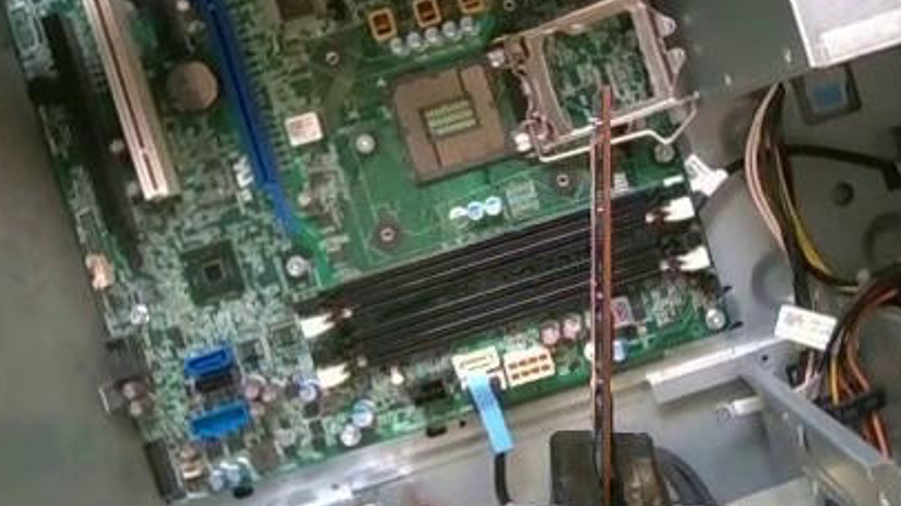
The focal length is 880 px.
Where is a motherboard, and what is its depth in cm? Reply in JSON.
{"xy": [314, 92], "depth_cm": 35.4}
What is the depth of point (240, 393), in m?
0.354
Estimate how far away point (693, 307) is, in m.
0.364
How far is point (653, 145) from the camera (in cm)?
36.0
